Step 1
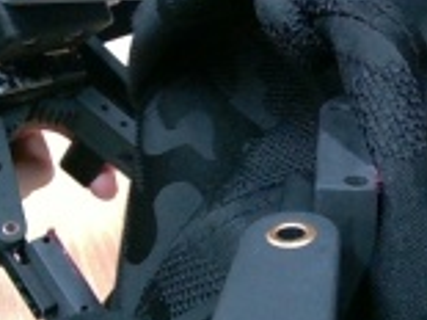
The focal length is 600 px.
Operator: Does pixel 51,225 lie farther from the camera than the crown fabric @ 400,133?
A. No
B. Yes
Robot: B.
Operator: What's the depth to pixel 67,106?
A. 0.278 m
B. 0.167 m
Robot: A.
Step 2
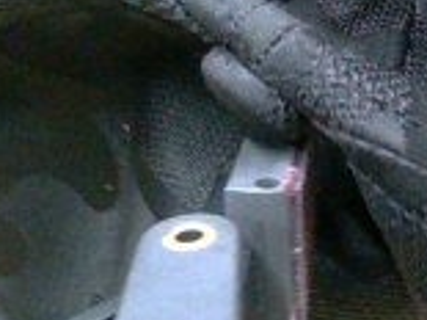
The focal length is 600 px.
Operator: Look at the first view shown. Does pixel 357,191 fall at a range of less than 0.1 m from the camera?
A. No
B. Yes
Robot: B.
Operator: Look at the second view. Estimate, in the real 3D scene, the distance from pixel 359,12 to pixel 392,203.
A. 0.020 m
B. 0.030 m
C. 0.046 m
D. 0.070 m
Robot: C.
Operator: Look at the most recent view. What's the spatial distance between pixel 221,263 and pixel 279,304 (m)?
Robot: 0.015 m.
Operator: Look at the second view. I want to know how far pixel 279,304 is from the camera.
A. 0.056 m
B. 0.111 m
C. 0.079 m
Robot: C.
